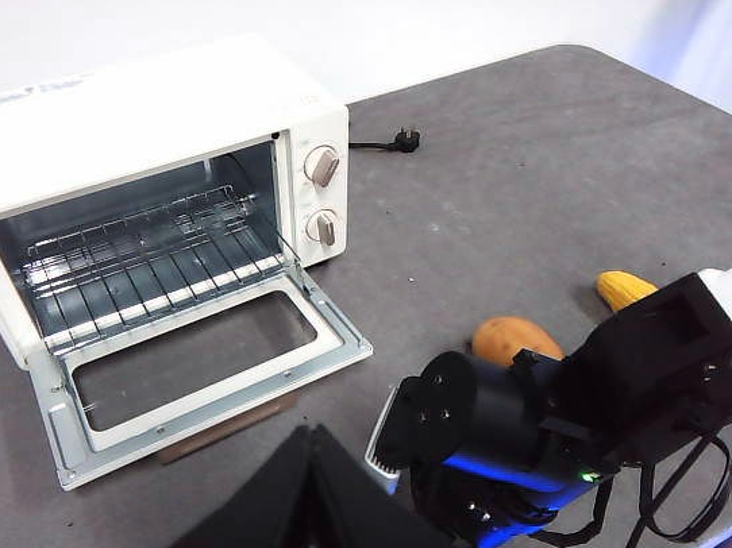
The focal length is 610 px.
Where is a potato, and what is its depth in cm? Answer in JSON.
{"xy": [503, 335], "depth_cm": 57.3}
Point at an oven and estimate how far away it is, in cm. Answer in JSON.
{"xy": [139, 212], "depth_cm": 72.7}
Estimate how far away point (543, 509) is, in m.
0.366
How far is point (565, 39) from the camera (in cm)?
115.4
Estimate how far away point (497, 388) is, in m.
0.320
